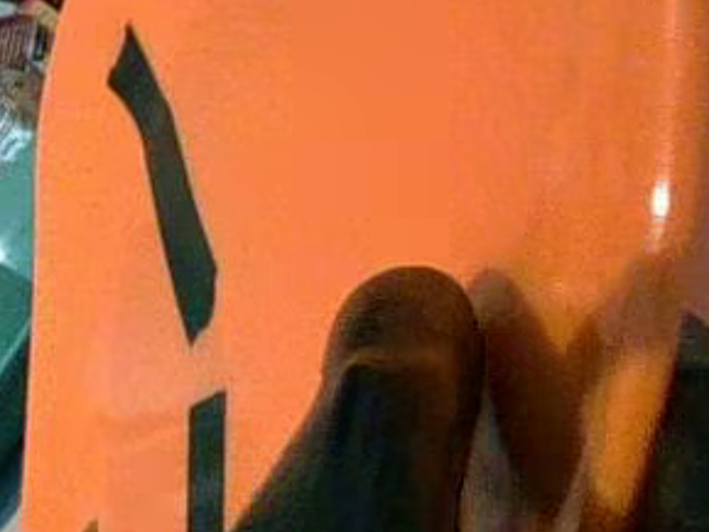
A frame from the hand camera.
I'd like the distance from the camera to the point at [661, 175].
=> approx. 2.7in
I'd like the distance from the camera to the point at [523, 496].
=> approx. 3.2in
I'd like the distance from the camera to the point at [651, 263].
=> approx. 2.7in
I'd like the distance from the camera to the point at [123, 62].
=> approx. 9.6in
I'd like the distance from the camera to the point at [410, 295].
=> approx. 3.3in
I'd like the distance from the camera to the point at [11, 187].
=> approx. 17.4in
